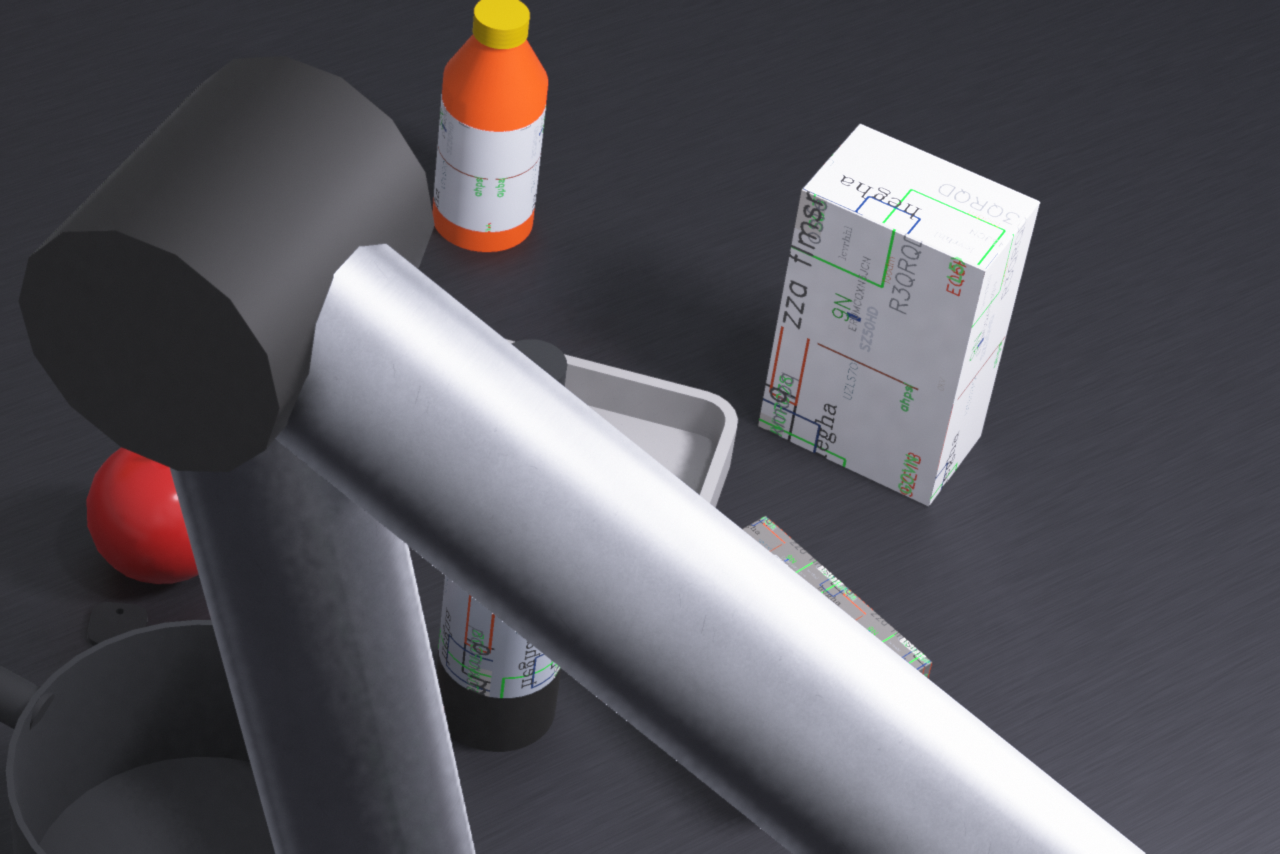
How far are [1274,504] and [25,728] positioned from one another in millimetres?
697

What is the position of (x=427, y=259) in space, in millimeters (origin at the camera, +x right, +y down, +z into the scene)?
(-120, -94, 1786)

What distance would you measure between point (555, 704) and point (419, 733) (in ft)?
1.719

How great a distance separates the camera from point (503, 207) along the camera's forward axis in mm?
1775

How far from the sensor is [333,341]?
899 millimetres

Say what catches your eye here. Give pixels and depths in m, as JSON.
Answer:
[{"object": "bottle", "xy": [490, 133], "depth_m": 1.736}]

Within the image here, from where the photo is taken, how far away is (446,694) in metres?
1.526

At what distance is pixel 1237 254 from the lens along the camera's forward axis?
6.118 ft

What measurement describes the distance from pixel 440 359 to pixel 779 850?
2.157 feet

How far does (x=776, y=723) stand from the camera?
0.902 m

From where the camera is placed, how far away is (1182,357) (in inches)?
70.64

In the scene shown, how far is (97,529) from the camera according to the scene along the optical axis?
61.33 inches

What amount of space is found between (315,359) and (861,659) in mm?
178

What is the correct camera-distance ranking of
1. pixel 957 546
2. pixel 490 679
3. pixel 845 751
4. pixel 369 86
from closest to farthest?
pixel 845 751 → pixel 490 679 → pixel 957 546 → pixel 369 86

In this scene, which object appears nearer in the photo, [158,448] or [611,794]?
[158,448]

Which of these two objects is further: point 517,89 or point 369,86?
point 369,86

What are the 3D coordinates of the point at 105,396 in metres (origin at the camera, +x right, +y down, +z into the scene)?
(-0.155, -0.009, 0.920)

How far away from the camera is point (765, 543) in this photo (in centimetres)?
155.3
